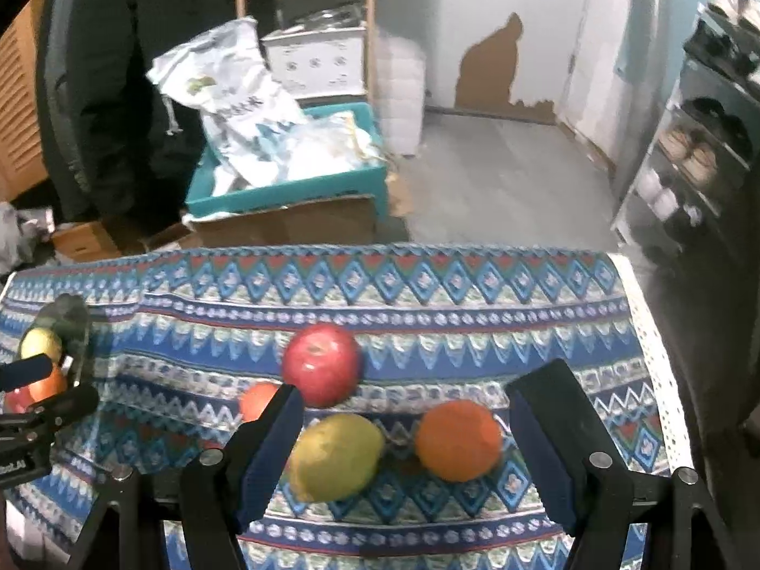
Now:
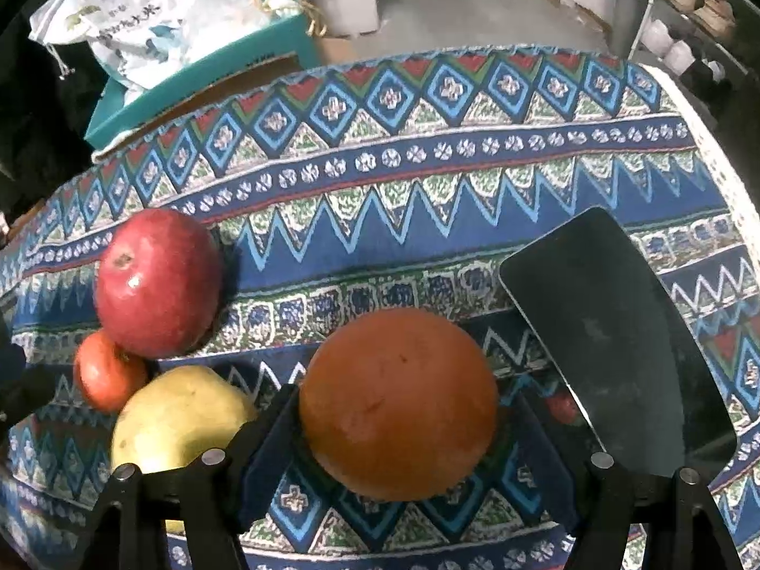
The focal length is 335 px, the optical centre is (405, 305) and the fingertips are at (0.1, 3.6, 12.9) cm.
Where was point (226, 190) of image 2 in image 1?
[354, 315]
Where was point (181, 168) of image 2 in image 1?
[318, 288]
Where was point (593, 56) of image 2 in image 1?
[577, 254]
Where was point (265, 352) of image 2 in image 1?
[379, 414]
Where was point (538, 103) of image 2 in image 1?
[537, 291]
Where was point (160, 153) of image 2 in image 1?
[299, 270]
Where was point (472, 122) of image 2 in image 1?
[499, 302]
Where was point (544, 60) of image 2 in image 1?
[547, 260]
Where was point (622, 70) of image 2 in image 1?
[593, 265]
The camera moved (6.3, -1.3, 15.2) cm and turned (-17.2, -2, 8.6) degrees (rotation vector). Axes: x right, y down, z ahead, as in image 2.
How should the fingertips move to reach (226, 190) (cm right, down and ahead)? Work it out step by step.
Same point in image 1: (354, 315)
Lens distortion: too large to triangulate
Depth by eye ≈ 17.1 cm
Right of the camera ≈ -10.7 cm
Down from the camera ≈ -6.8 cm
From the fingertips = (right, down, depth) - fingertips = (-10.7, -6.8, 17.1) - (0.1, 3.6, 12.9) = (-10.8, -10.4, 4.2) cm
If I closed now, would that point be between the fingertips? no
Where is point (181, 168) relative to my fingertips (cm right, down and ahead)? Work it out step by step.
Same point in image 1: (318, 288)
Lens distortion: too large to triangulate
Depth by eye ≈ 17.4 cm
Right of the camera ≈ -15.1 cm
Down from the camera ≈ -9.2 cm
From the fingertips = (right, down, depth) - fingertips = (-15.1, -9.2, 17.4) - (0.1, 3.6, 12.9) = (-15.2, -12.8, 4.5) cm
If I closed now, would that point be between the fingertips? no
